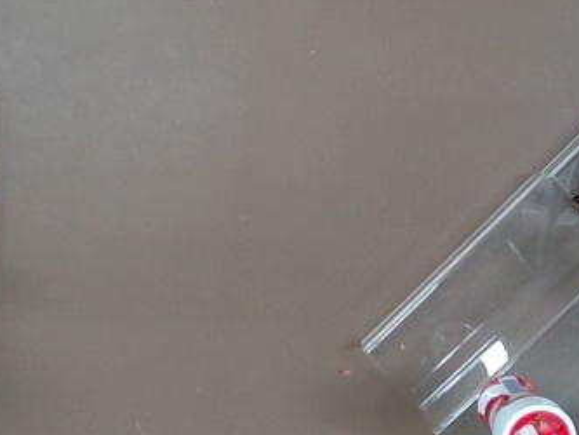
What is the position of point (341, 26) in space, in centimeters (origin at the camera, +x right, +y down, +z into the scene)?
(4.5, -16.2, 60.8)

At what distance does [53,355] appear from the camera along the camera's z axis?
25.40 inches

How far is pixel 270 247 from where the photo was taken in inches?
24.56

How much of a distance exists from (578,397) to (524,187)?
192mm

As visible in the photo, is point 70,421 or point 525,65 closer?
point 525,65

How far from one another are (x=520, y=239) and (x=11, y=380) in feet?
1.60

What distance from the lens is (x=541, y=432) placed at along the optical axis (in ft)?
1.40

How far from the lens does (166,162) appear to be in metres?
0.63

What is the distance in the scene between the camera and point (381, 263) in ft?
2.02

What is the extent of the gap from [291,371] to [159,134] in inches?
9.63

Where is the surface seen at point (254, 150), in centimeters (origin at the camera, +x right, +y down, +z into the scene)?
(-3.1, -5.9, 62.1)

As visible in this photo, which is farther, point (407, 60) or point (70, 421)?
point (70, 421)

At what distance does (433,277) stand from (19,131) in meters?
0.39

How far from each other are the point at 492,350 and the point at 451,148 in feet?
0.60

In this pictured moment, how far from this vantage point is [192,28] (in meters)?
0.62

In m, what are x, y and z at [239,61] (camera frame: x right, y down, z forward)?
(-0.044, -0.135, 0.617)

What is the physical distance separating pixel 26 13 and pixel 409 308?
0.43m

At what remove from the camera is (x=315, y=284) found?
0.62 m

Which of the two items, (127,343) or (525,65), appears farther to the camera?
(127,343)

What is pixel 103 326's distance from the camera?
0.64 m

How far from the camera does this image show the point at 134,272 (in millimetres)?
635
